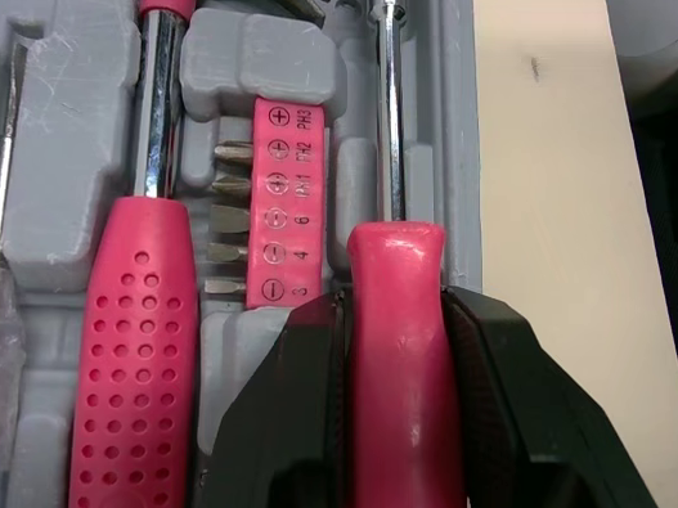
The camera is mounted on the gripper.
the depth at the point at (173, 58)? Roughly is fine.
11cm
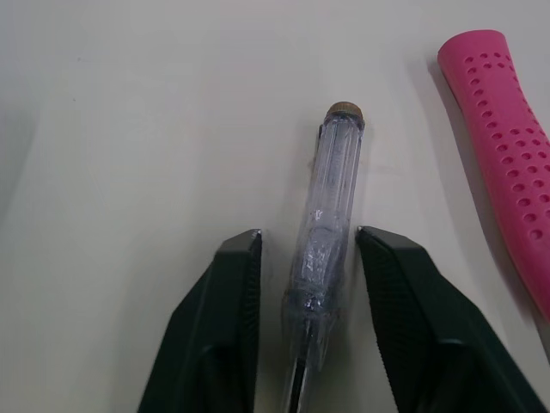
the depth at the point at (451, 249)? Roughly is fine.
10cm
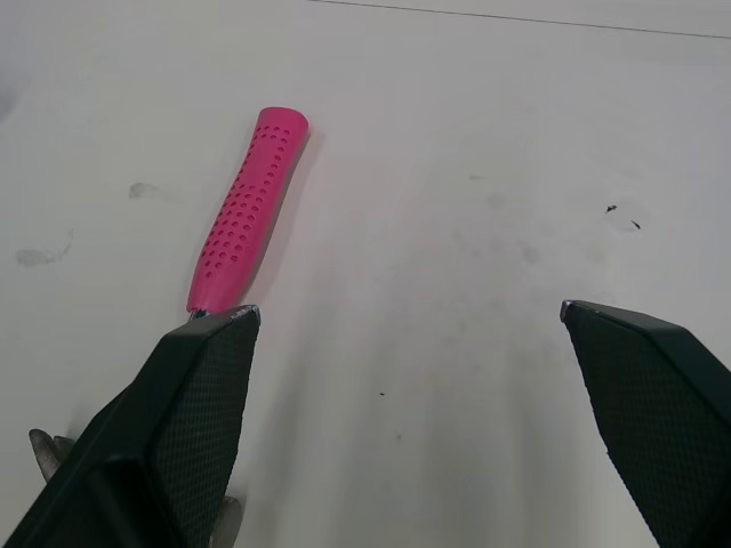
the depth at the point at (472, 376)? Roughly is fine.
15cm
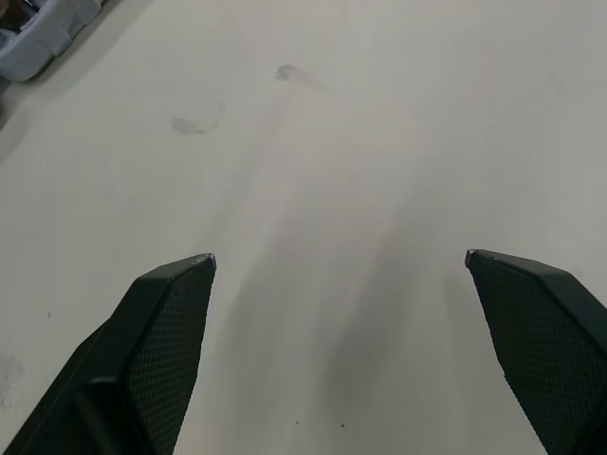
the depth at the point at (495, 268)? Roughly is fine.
9cm
